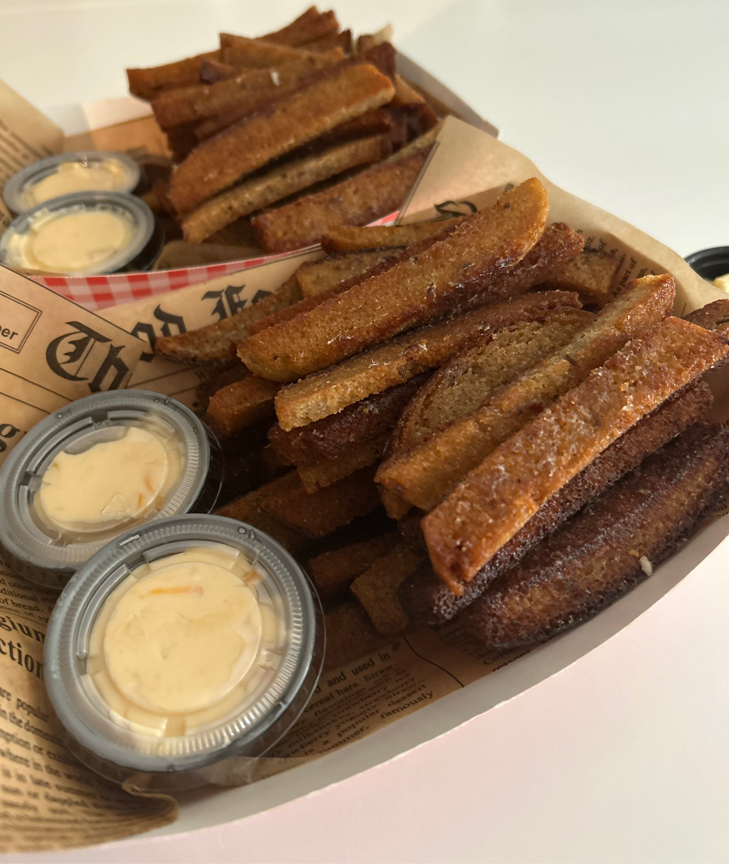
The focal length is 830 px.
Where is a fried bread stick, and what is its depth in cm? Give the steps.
Position in the image: (504, 286)
Edges: (253, 325), (579, 247)
Size in pixels = √((579 - 253)² + (325 - 247)²) = 335 px
Physical size ≈ 9.9 cm
Distance = focal length · physical size / size in pixels = 830 · 9.9 / 335 = 24.5 cm
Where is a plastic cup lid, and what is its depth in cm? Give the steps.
Position in the image: (260, 694)
Edges: (50, 691), (317, 608)
Size in pixels = √((317 - 50)² + (691 - 608)²) = 280 px
Physical size ≈ 7.1 cm
Distance = focal length · physical size / size in pixels = 830 · 7.1 / 280 = 21.0 cm
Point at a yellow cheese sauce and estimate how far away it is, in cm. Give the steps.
Position in the image: (184, 642)
Edges: (108, 711), (257, 573)
Size in pixels = √((257 - 108)² + (711 - 573)²) = 203 px
Physical size ≈ 5.1 cm
Distance = focal length · physical size / size in pixels = 830 · 5.1 / 203 = 20.9 cm
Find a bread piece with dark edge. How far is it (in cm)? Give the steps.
Position in the image: (554, 511)
Edges: (406, 608), (709, 395)
Size in pixels = √((709 - 406)² + (608 - 395)²) = 370 px
Physical size ≈ 9.5 cm
Distance = focal length · physical size / size in pixels = 830 · 9.5 / 370 = 21.3 cm
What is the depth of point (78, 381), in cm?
27.7
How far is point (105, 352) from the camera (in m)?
0.276
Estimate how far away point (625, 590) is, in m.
0.217
